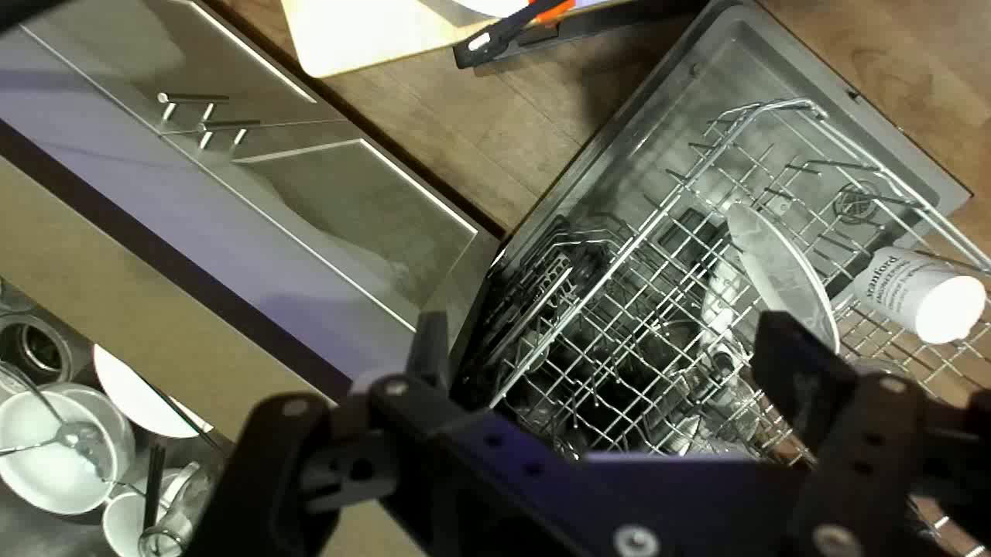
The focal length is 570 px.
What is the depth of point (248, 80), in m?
1.07
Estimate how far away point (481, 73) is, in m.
1.27
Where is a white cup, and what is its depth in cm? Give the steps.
Position in the image: (901, 291)
Endpoints: (900, 326), (938, 262)
Apparent span = √((938 − 900)² + (326 − 262)²) = 74 px
Real span ≈ 7.8 cm
Depth = focal length × real span ÷ apparent span = 570 × 7.8 ÷ 74 = 60.1 cm
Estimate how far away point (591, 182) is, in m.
1.12
